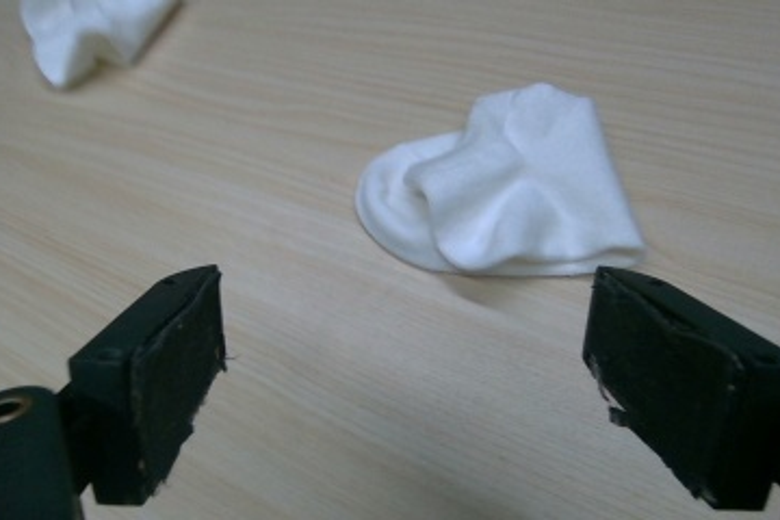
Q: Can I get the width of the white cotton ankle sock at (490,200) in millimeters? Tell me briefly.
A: The width of the white cotton ankle sock at (490,200) is 97 mm.
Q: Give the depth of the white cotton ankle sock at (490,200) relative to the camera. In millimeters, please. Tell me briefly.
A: The camera is separated from the white cotton ankle sock at (490,200) by 168 mm.
